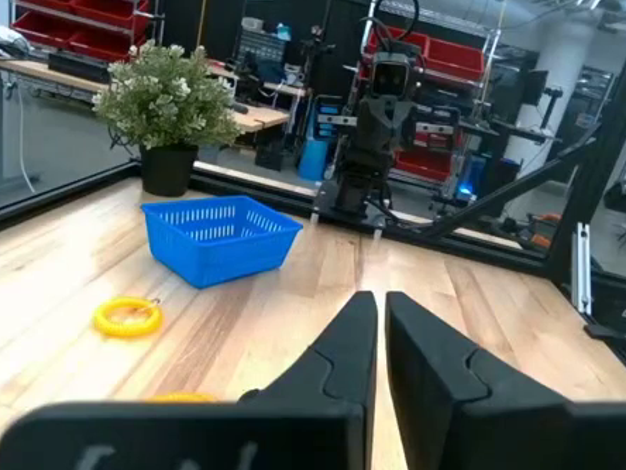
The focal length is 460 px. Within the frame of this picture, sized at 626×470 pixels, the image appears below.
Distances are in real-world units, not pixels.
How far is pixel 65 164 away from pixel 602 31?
16.415 ft

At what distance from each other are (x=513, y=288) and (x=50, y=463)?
0.72 m

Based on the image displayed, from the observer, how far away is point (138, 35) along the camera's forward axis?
457.0cm

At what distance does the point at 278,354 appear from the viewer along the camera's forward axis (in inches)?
16.10

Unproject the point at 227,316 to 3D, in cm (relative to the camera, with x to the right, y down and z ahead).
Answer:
(-8.2, 7.9, 44.6)

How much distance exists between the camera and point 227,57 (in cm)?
475.4

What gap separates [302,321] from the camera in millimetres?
466

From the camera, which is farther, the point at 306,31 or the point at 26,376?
the point at 306,31

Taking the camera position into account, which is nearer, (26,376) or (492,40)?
(26,376)

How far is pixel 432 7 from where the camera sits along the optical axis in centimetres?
464.0

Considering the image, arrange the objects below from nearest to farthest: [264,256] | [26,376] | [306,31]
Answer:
[26,376], [264,256], [306,31]

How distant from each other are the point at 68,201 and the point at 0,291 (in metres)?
0.23

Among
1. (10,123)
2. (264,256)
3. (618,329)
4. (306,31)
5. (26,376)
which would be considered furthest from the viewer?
(306,31)

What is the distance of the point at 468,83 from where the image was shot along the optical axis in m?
4.42

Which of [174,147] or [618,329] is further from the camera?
[618,329]

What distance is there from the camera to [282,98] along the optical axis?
14.810 feet

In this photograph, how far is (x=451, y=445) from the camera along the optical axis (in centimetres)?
6.1

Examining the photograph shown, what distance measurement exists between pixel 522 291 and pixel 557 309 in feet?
0.18

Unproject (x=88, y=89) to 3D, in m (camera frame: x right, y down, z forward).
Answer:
(-0.944, -0.612, 1.973)

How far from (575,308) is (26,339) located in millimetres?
689

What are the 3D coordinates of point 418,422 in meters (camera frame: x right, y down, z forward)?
(0.018, 0.032, 0.077)

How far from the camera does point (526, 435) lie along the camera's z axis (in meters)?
0.04

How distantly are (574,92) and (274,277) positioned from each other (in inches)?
195.51
